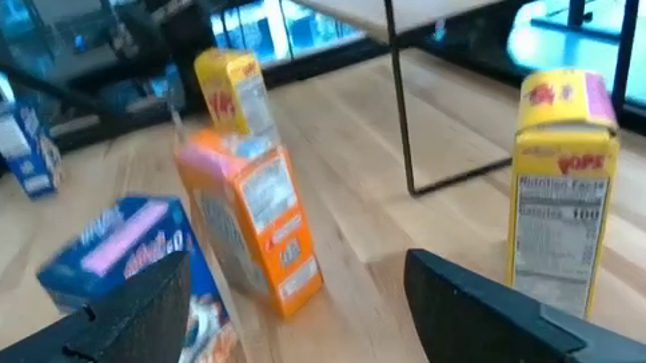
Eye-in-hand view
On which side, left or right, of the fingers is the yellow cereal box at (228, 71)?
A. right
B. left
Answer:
B. left
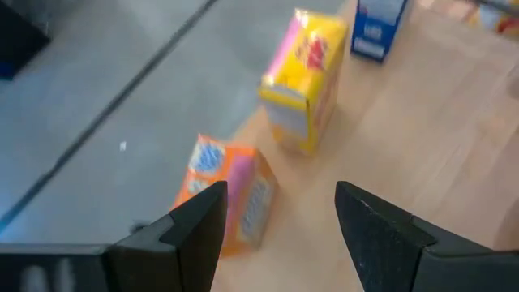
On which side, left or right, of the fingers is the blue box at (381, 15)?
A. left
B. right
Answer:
B. right
